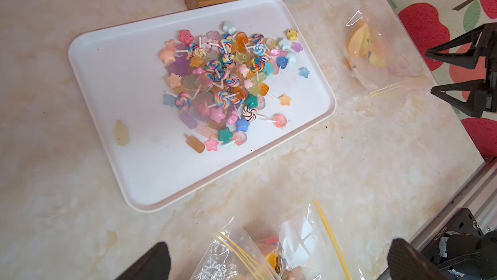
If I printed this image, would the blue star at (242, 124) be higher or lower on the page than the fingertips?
higher
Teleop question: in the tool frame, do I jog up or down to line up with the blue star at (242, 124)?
down
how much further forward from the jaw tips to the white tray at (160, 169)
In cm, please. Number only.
19.4
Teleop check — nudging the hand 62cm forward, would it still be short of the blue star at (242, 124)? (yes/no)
no
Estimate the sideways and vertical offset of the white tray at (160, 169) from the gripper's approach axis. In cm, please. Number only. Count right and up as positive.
(-16.8, -10.6)
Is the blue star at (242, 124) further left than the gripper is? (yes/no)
yes
